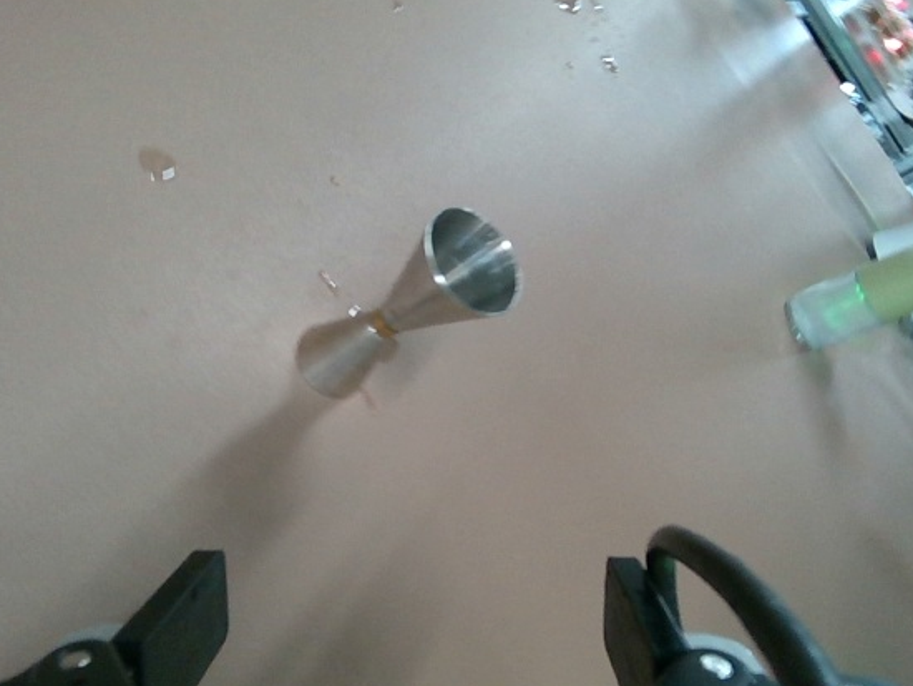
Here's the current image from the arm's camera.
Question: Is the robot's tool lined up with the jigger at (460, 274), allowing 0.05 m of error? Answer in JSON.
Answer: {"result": false}

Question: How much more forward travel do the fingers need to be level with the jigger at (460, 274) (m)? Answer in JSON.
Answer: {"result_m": 0.120}

